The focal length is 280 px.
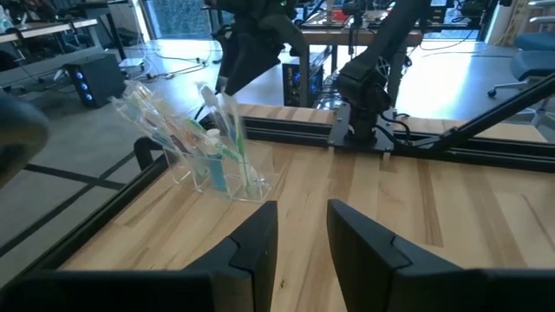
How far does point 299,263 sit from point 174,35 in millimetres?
5361

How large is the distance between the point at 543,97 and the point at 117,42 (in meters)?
4.42

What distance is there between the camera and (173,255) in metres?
0.38

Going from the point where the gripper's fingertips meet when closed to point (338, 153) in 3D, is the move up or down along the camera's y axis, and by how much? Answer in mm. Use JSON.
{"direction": "up", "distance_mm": 29}

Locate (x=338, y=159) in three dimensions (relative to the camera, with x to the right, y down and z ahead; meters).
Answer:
(0.116, 0.001, 0.551)

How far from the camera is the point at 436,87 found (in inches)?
116.60

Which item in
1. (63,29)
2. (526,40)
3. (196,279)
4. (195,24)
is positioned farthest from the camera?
(195,24)

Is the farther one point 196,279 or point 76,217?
point 76,217

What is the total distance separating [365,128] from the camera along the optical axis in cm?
55.1

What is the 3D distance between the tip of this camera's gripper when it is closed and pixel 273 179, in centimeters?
40.3

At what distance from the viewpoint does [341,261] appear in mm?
89

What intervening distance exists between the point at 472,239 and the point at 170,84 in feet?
12.30

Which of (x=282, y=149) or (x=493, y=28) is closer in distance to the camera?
(x=282, y=149)

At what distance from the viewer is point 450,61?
364.8 cm

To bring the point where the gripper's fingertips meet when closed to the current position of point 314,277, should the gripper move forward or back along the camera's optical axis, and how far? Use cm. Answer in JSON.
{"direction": "forward", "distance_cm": 23.3}

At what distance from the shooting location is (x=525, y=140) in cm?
52.6

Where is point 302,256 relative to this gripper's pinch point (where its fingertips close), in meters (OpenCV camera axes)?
(0.020, 0.110, 0.259)

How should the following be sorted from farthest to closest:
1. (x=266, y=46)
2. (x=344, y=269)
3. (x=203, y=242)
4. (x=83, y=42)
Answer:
1. (x=83, y=42)
2. (x=203, y=242)
3. (x=266, y=46)
4. (x=344, y=269)

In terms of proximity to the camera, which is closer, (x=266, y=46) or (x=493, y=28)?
(x=266, y=46)

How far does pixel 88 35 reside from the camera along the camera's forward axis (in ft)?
10.64

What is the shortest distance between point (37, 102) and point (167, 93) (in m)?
1.59

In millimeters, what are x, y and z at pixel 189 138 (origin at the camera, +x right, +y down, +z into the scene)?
(-141, -32, 442)

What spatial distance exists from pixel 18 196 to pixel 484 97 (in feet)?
12.83

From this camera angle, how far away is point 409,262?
6.0cm

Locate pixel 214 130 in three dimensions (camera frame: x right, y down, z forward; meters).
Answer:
(-0.109, -0.047, 0.472)

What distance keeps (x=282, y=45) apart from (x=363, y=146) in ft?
0.90

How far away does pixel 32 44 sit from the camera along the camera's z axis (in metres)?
2.96
